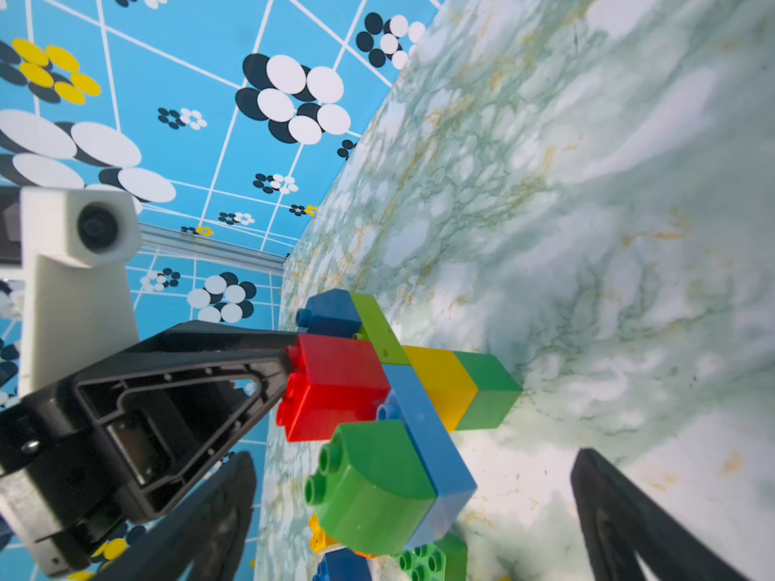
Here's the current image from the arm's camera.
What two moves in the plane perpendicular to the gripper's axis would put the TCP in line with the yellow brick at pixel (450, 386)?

2.3 cm right; 3.4 cm down

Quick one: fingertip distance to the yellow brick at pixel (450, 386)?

8.0 cm

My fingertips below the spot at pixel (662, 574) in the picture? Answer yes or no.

no

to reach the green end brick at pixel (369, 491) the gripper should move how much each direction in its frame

1.2 cm left; 1.5 cm down; 0.3 cm forward

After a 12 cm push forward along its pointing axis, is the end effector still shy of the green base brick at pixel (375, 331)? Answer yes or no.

no

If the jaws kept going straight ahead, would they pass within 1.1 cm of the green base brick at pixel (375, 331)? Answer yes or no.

no

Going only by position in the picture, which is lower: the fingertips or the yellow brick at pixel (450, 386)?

the fingertips

